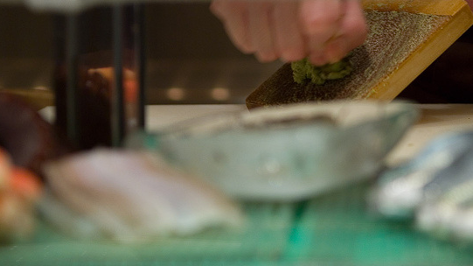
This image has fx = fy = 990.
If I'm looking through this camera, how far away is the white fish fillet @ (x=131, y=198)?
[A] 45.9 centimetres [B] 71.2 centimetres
[A] 45.9 centimetres
